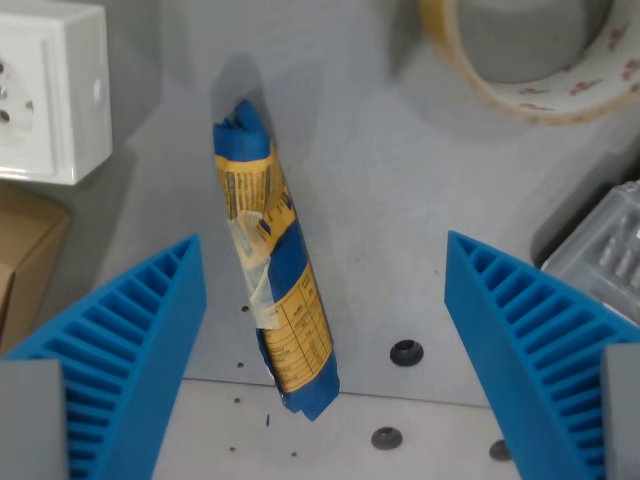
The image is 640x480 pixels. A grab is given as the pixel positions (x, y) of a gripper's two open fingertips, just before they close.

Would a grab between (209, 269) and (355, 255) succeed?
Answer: Yes

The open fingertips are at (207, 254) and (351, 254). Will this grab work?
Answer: Yes

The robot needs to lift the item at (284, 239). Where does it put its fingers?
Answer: [[231, 272], [330, 251]]

